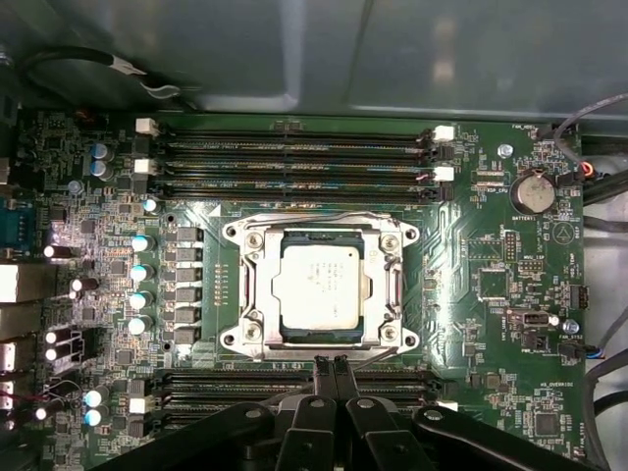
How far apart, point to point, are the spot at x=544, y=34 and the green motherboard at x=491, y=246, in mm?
~107 millimeters
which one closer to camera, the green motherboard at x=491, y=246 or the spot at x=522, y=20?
The spot at x=522, y=20
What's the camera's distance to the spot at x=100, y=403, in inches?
~8 inches
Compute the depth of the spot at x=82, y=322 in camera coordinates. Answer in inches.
~8 inches
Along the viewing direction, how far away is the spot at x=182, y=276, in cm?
~20 centimeters
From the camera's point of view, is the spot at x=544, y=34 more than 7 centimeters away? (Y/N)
Y
